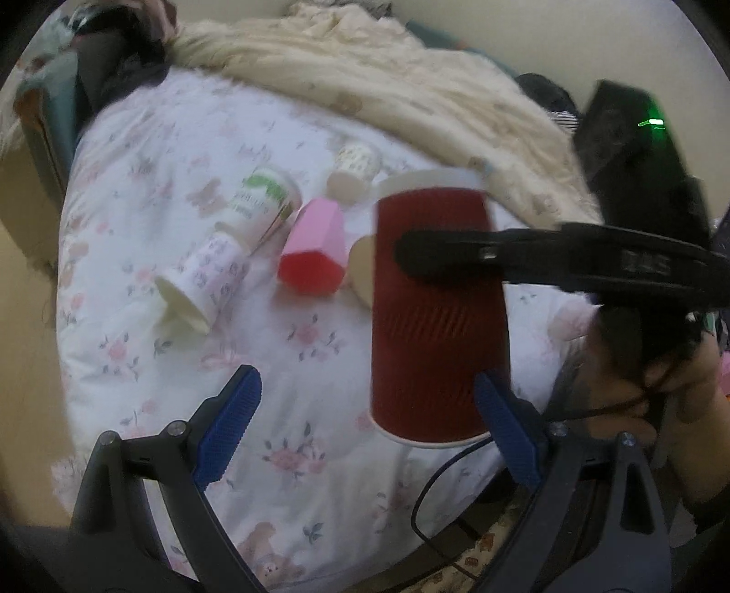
If the white patterned cup seen at (199, 287) is the reference, is the red ribbed paper cup seen at (434, 334) closer to the camera or farther away?

closer

Is the pink cup seen at (313, 264) too wide to be grasped by fingers that can open only to 0.1 m? Write 1 for yes and 0 for no.

0

what's the camera-frame offset from the pink cup seen at (313, 264) to the red ribbed paper cup seen at (434, 334) (left/right, up/down, forward/back)? Report lengths in m. Round it.

right: 0.08 m, then down: 0.04 m, then back: 0.14 m

In the picture, would the white patterned cup seen at (199, 287) be moved right or left to get to the pink cup seen at (313, 264)?

right

